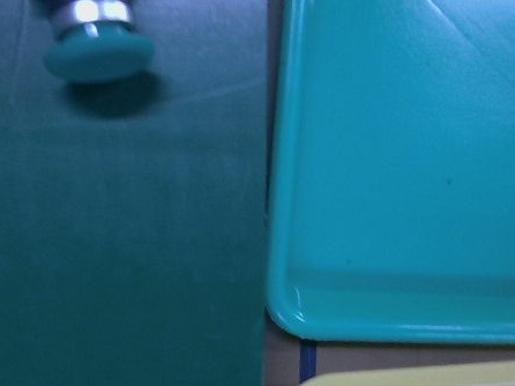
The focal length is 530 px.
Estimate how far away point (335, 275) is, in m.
0.300
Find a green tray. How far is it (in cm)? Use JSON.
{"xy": [428, 176], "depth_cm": 30.3}
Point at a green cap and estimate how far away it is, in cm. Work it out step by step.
Pixel: (97, 52)
Edges: (47, 52), (152, 52)
Apparent span = 152 - 47 = 105 px
Actual span ≈ 3.8 cm
Distance = focal length * actual span / apparent span = 530 * 3.8 / 105 = 19.2 cm
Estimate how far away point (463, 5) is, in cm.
29.3
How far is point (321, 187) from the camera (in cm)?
29.3
